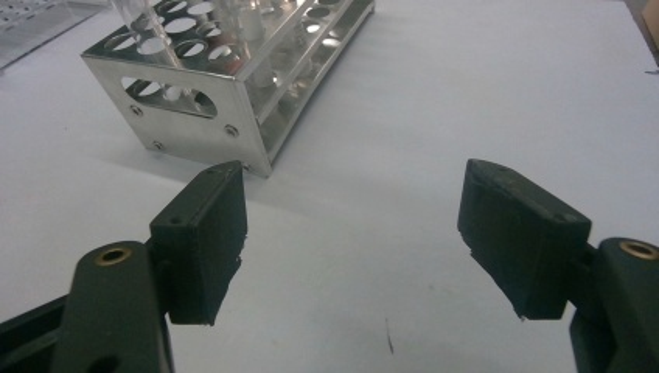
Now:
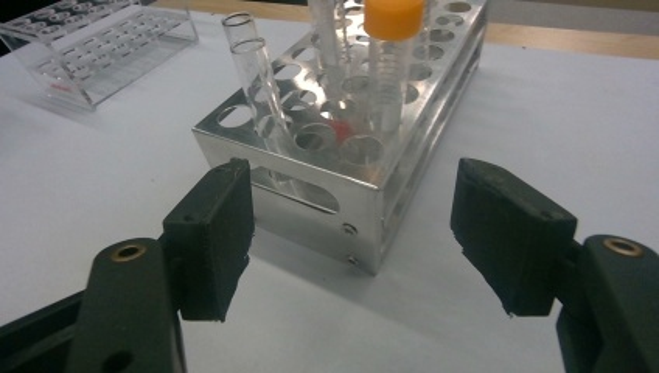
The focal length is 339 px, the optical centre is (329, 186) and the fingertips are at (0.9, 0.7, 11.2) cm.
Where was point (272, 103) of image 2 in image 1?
[156, 29]
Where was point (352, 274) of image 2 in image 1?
[246, 179]
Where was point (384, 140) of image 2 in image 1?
[248, 46]
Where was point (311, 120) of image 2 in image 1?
[188, 38]
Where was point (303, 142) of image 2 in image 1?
[179, 53]
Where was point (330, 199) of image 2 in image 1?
[210, 105]
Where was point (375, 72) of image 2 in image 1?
out of view
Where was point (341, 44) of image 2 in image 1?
out of view
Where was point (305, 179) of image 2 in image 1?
[182, 84]
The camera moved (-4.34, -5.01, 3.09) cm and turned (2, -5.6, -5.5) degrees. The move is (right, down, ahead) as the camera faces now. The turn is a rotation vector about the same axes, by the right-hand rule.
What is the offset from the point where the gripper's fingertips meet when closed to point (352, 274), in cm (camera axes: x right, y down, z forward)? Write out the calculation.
Same point in image 1: (246, 179)
Lens distortion: small
With the camera's turn undone = (246, 179) rotated by (-2, 5.6, 5.5) degrees = (281, 185)
Disparity in y = 185 - 274 = -89 px
Pixels from centre = 185 - 186 = -1 px
Depth = (focal length * move down - pixels from centre * move ahead) / disparity = (339 * (-5.01) - (-1) * 3.09) / (-89) = (-1698.39 - (-3.09)) / (-89) = -1695.3 / (-89) = 19.0 cm
Right of the camera = (x - centre x) * depth / focal length = (352 - 329) * 19.0 / 339 = 1.3 cm
Down from the camera = (y - centre y) * depth / focal length = (274 - 186) * 19.0 / 339 = 4.9 cm
Offset = (right, down, depth) - fingertips = (1.3, 4.9, 19.0) - (0.9, 0.7, 11.2) = (0.4, 4.2, 7.8) cm
Between the fingers? no
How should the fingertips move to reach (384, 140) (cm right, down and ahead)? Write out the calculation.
Same point in image 1: (248, 46)
Lens distortion: small
With the camera's turn undone = (248, 46) rotated by (-2, 5.6, 5.5) degrees = (296, 56)
Disparity in x = 296 - 384 = -88 px
Pixels from centre = 296 - 329 = -33 px
Depth = (focal length * move right - pixels from centre * move ahead) / disparity = (339 * (-4.34) - (-33) * 3.09) / (-88) = (-1471.26 - (-101.97)) / (-88) = -1369.29 / (-88) = 15.6 cm
Right of the camera = (x - centre x) * depth / focal length = (384 - 329) * 15.6 / 339 = 2.5 cm
Down from the camera = (y - centre y) * depth / focal length = (140 - 186) * 15.6 / 339 = -2.1 cm
Offset = (right, down, depth) - fingertips = (2.5, -2.1, 15.6) - (0.9, 0.7, 11.2) = (1.6, -2.8, 4.4) cm
Between the fingers? no
